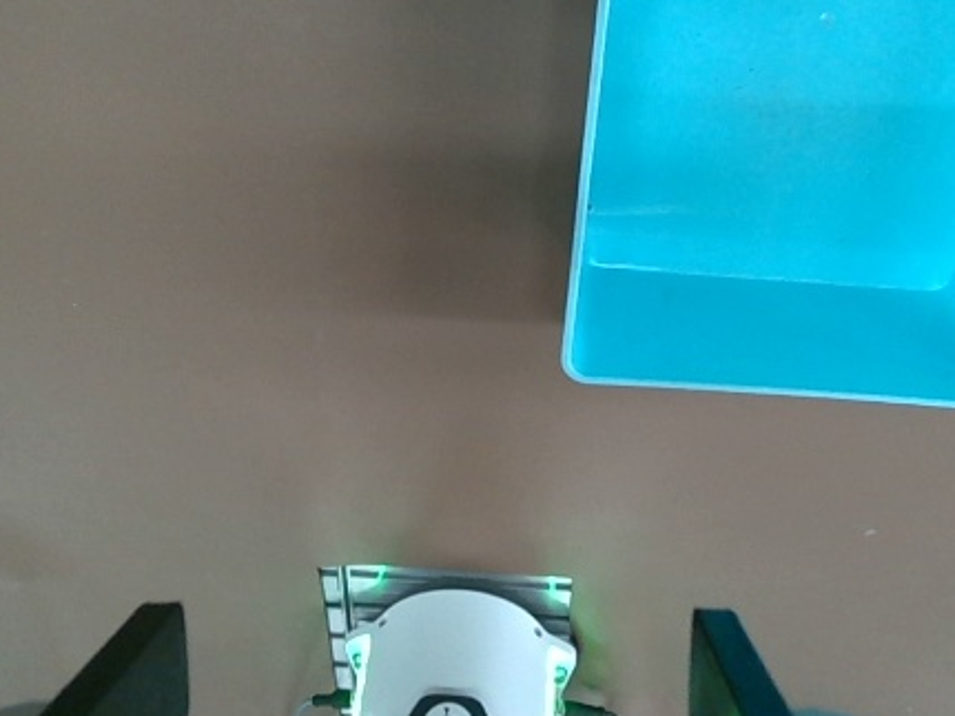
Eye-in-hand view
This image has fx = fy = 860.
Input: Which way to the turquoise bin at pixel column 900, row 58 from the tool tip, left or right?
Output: right
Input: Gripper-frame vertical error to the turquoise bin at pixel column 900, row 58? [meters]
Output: up by 0.159
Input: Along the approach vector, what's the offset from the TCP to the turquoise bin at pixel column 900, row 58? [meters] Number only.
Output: 0.285
